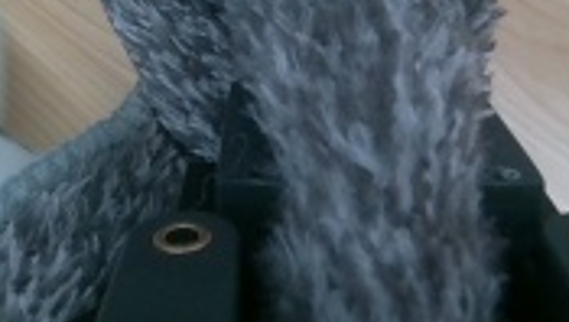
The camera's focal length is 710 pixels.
what depth is the spot at pixel (323, 300) at
Answer: About 0.071 metres
The spot at pixel (196, 151) from the spot at pixel (323, 300), distance?
Answer: About 0.056 metres
Where along the depth axis is the spot at pixel (73, 121), counting from the camera?
Answer: About 0.204 metres
How far apart, point to point, are the spot at pixel (346, 196) and the spot at pixel (102, 92)?
Answer: About 0.146 metres
Say whether the spot at pixel (346, 196) sits closer to the lens than the spot at pixel (196, 151) does. (Y/N)
Answer: Y
